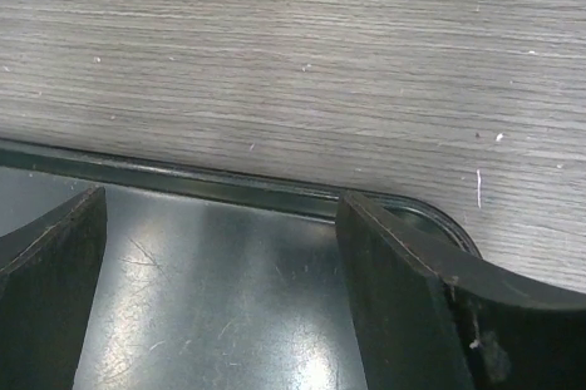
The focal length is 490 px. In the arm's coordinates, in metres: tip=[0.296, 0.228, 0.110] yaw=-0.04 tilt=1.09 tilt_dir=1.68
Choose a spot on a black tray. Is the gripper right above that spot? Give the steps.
Black tray: pixel (221, 334)
Spot straight below the gripper: (275, 215)
Error right in the image ≈ -0.028 m
Error up in the image ≈ -0.056 m
Image right, in the arm's axes = (cos(yaw), sin(yaw)) = (cos(-0.04), sin(-0.04)) = (0.999, -0.040)
Image up, in the arm's axes = (-sin(yaw), cos(yaw)) = (0.040, 0.999)
Move = error right × image right + error up × image up = -0.028 × (0.999, -0.040) + (-0.056) × (0.040, 0.999) = (-0.030, -0.055) m
Goal = tip + move = (0.296, 0.228) + (-0.030, -0.055) = (0.266, 0.173) m
Length of the move = √((-0.030)² + (-0.055)²) = 0.063 m
Lined up (within 0.02 m)? 0.063 ≥ 0.02, so no
